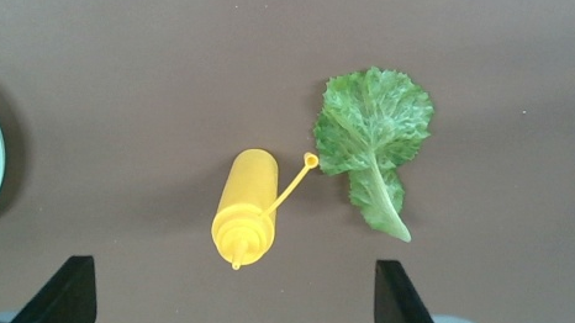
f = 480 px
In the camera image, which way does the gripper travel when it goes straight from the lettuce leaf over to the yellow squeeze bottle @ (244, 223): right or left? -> left
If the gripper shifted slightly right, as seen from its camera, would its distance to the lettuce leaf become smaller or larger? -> smaller
